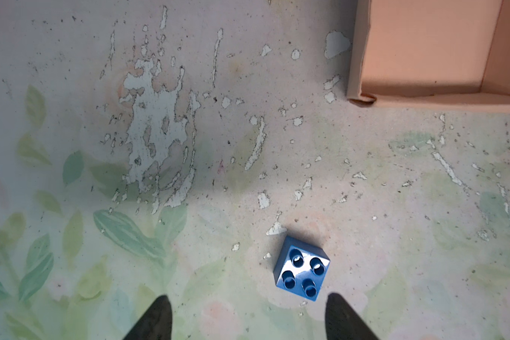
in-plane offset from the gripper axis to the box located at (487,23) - 18.7 cm to the right, then 8.7 cm up
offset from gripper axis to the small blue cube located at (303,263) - 4.2 cm to the right, then 5.6 cm down
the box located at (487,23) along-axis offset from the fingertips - 15.4 cm
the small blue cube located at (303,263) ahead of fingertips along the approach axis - 7.0 cm
